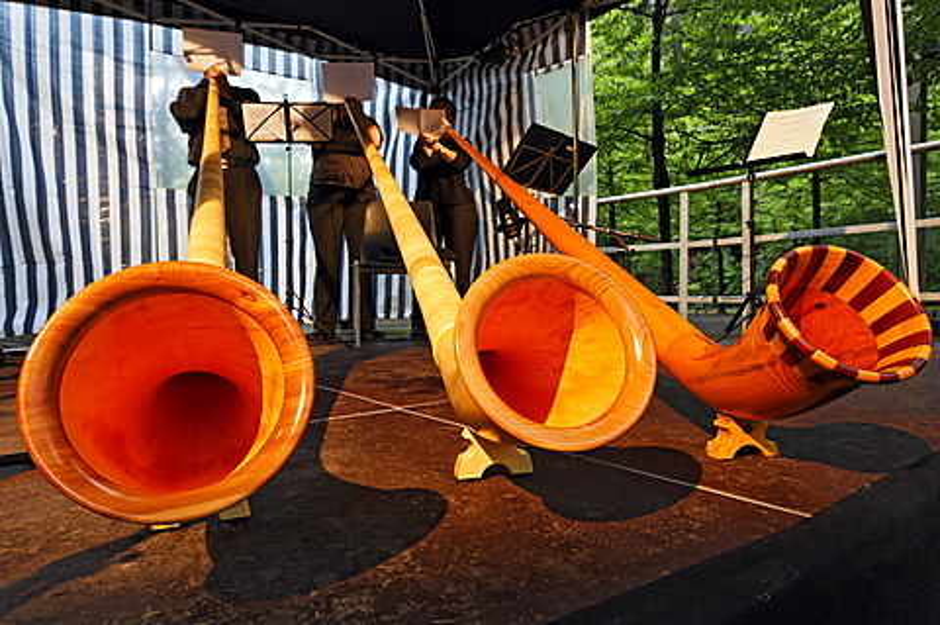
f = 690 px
> How wide is the music stand near (288, 134) from the gripper's point of view, in centimeters? A rough figure will do.
approximately 54 centimeters
> How long is the music stand near (288, 134) in reality, in centimeters? A rough figure will do.
approximately 142 centimeters
> Can you tell how far the music stand near (288, 134) is from the camera, in centimeters? A rough figure will do.
approximately 452 centimeters
